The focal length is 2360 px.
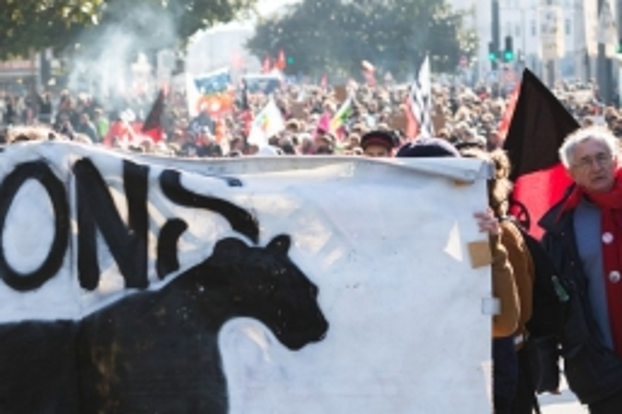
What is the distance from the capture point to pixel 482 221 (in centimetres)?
702

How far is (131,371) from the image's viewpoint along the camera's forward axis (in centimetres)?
687

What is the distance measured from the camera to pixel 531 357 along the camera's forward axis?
8803 millimetres

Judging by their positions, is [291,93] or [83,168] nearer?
[83,168]

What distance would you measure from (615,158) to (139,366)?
2.97 metres

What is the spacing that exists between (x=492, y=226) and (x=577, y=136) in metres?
2.21

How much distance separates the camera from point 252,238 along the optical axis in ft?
22.7

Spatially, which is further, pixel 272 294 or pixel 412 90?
pixel 412 90

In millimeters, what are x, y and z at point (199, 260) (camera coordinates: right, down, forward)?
(-327, 156, 6920)

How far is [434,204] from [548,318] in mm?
1706

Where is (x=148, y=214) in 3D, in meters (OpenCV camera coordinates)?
(-0.48, 0.02, 6.92)

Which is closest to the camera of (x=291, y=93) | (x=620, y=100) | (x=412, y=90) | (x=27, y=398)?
(x=27, y=398)

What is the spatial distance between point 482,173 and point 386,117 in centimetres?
3781

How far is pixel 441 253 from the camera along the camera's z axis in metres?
6.96

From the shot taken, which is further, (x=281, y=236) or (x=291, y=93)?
(x=291, y=93)

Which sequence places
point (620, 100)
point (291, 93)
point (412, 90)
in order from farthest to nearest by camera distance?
point (291, 93) > point (620, 100) > point (412, 90)

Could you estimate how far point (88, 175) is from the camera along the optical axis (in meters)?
6.94

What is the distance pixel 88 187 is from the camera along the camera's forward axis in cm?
693

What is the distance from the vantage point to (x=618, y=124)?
2937 cm

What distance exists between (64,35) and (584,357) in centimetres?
6040

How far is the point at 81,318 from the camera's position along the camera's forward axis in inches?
271

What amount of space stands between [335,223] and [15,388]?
105cm

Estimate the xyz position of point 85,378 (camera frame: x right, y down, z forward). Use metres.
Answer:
(-0.66, 0.50, 6.88)
